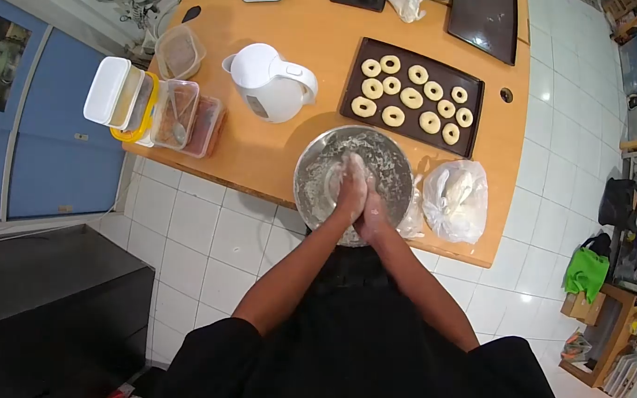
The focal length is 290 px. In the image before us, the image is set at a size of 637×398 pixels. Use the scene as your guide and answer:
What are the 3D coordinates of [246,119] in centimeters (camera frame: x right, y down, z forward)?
(-19.4, -21.4, 73.8)

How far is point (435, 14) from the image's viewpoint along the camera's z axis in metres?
0.674

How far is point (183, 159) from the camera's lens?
0.761m

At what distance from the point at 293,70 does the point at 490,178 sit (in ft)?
1.919

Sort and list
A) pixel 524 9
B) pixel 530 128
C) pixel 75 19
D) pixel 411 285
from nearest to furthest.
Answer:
pixel 411 285
pixel 524 9
pixel 75 19
pixel 530 128

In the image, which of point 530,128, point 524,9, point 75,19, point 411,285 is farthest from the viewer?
point 530,128

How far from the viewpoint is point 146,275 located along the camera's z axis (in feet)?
4.870

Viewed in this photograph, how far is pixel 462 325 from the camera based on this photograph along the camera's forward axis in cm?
38.2

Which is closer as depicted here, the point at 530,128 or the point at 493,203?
the point at 493,203

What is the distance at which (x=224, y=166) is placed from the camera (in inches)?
29.68

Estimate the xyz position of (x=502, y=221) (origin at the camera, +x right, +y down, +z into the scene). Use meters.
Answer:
(0.518, 0.068, 0.690)

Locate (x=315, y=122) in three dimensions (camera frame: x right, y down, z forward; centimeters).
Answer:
(-0.9, -19.6, 72.2)

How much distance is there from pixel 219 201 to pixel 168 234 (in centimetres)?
41.6

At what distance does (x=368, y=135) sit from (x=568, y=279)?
178.8 cm

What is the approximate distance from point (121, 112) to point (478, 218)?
0.894 metres

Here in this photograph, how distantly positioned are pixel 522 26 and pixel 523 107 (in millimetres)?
298

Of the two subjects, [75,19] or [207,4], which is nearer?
[207,4]

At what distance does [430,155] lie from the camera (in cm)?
70.0

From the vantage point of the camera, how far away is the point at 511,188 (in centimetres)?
69.5

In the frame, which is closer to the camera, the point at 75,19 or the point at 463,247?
the point at 463,247

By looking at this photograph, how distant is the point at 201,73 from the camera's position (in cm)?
74.5

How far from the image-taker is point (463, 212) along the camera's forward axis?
0.659 m

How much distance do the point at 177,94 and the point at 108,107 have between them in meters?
0.202
